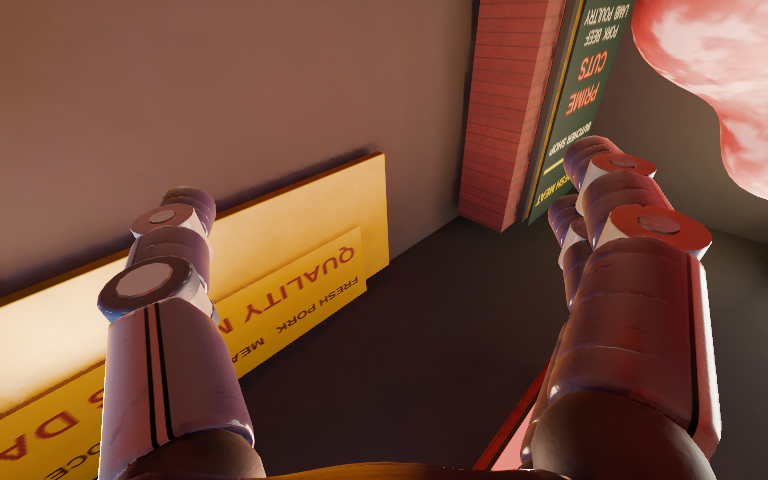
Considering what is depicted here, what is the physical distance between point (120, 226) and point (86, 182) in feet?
0.803

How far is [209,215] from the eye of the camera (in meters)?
0.121

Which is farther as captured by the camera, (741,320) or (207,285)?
(741,320)

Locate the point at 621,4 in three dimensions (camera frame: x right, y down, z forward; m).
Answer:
(2.013, -1.996, 2.754)

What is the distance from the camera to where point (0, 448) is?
145.6 centimetres

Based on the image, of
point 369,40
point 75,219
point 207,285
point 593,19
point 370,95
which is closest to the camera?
point 207,285

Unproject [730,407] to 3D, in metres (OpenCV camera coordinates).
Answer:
(2.175, 1.052, 2.040)

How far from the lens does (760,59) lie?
0.873 feet

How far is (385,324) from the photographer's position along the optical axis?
2.681 meters

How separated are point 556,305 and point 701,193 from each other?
2325 mm

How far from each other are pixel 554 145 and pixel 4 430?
3995 millimetres

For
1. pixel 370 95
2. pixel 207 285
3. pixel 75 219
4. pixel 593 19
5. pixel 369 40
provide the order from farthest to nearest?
pixel 593 19
pixel 370 95
pixel 369 40
pixel 75 219
pixel 207 285

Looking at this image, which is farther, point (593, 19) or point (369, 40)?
point (593, 19)

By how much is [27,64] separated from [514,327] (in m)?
3.052

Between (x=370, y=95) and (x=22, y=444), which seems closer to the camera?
(x=22, y=444)

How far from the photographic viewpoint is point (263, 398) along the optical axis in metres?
2.216

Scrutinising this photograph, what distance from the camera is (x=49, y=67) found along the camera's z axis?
1228 millimetres

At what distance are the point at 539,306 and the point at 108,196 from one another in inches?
117.77

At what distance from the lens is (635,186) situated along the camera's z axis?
82mm

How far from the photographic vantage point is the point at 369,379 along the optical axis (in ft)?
7.530

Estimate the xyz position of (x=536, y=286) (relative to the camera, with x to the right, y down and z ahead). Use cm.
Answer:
(138.8, 42.3, 295.7)

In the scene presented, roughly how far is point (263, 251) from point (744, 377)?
3.306m

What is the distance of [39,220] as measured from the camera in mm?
1379
